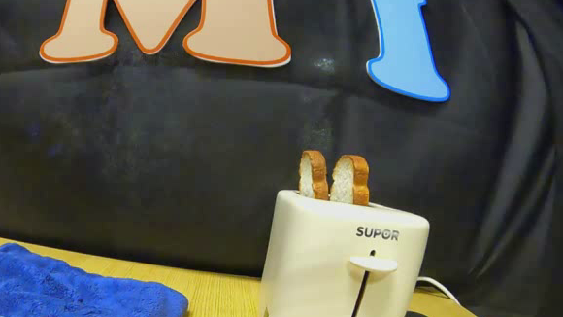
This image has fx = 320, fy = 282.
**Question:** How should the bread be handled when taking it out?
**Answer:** Grip it gently and lift straight up.

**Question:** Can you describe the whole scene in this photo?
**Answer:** A white SUPOR toaster with two slices of bread sticking out of its top stands on a light wooden surface, with a crumpled blue cloth to the left. Behind them hangs a dark cloth backdrop with parts of large peach and blue letters along the top.

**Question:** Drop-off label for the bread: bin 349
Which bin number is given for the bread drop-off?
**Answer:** Bin 349

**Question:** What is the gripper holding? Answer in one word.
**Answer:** Nothing

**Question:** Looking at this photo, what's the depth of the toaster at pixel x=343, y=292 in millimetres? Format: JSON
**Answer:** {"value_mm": 221}

